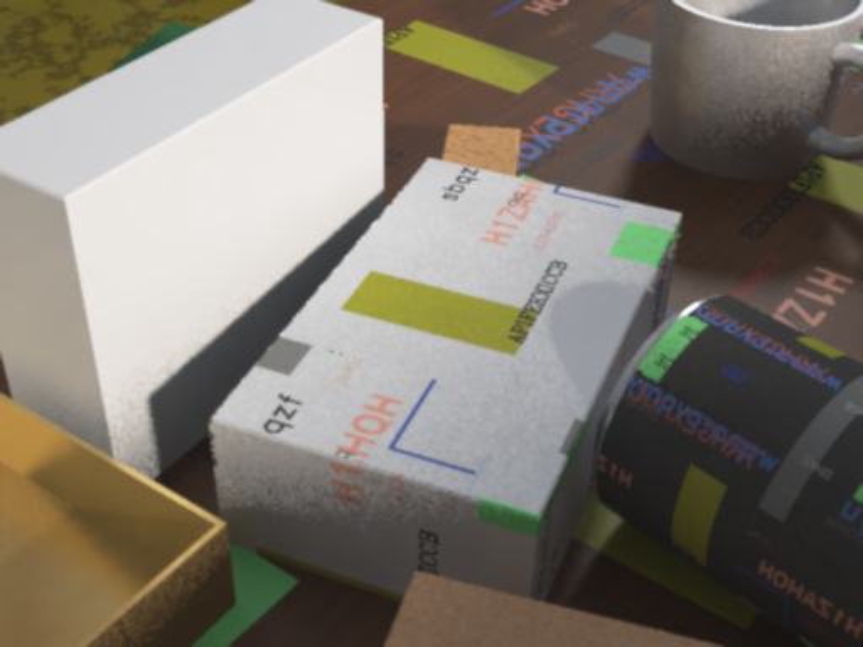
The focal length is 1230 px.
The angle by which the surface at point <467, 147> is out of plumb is 90 deg.
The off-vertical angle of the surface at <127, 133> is 90 deg.
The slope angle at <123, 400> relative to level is 90 deg.
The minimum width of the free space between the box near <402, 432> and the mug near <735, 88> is 11.4 centimeters.
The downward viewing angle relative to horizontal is 37 deg.
